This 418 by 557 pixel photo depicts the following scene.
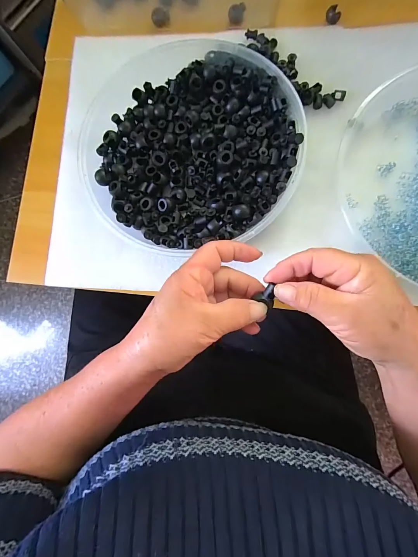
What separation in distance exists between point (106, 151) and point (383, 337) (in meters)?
0.330

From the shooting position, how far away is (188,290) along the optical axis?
0.206m

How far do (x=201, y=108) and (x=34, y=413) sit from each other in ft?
1.144

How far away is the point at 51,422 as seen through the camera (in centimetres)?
21.9

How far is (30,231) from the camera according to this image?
36.5 centimetres

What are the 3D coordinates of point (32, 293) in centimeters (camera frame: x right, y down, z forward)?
(-60.9, 5.0, 96.0)

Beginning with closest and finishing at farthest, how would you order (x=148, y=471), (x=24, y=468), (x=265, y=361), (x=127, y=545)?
1. (x=127, y=545)
2. (x=148, y=471)
3. (x=24, y=468)
4. (x=265, y=361)

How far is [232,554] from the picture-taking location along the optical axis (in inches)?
5.34

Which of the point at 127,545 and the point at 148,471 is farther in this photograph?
the point at 148,471

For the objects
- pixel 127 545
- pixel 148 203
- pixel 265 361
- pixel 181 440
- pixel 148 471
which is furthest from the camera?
pixel 265 361

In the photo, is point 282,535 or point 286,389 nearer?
point 282,535

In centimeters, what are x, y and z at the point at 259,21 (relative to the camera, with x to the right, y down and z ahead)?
(6.7, -33.9, 36.6)

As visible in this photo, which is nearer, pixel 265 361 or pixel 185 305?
pixel 185 305

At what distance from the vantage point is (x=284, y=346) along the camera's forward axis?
332 millimetres

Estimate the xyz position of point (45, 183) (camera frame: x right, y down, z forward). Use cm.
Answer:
(-22.4, -13.0, 38.0)

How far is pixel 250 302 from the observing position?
213mm

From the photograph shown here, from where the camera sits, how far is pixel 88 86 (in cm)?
35.2

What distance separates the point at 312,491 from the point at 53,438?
190mm

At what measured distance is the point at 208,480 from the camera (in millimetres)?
162

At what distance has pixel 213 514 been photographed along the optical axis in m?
0.149

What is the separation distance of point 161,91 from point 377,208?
28.3 cm

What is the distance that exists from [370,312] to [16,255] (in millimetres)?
395
